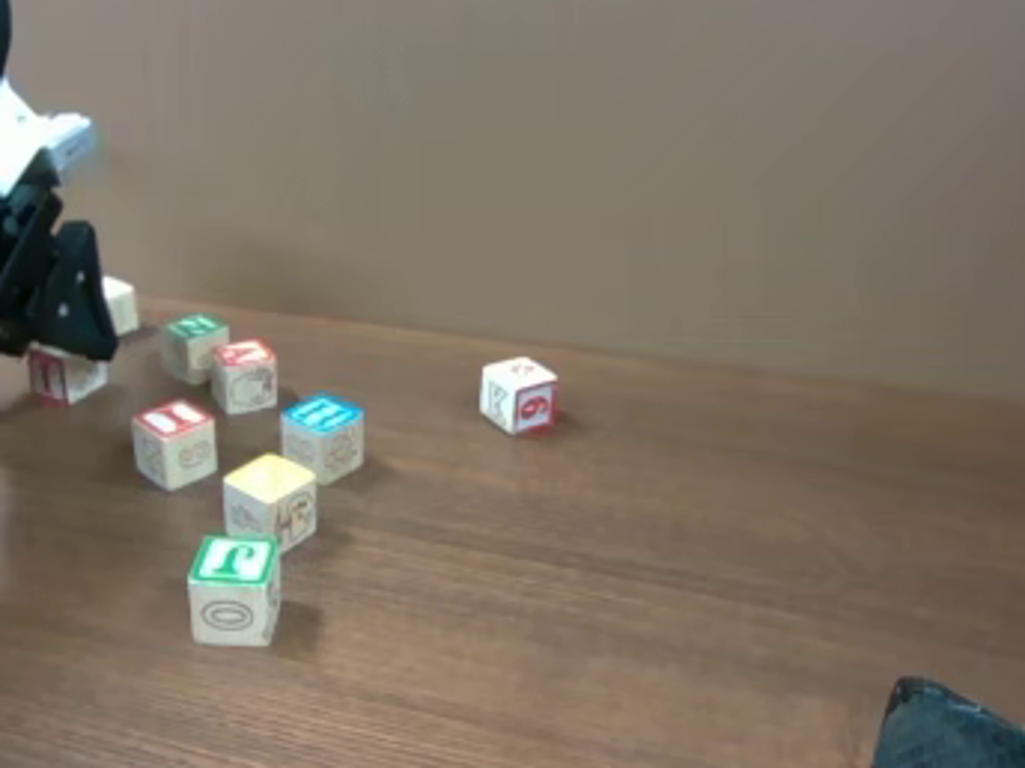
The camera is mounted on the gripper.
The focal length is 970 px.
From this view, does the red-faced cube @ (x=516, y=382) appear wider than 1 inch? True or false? true
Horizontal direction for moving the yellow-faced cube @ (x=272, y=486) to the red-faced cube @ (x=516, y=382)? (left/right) right
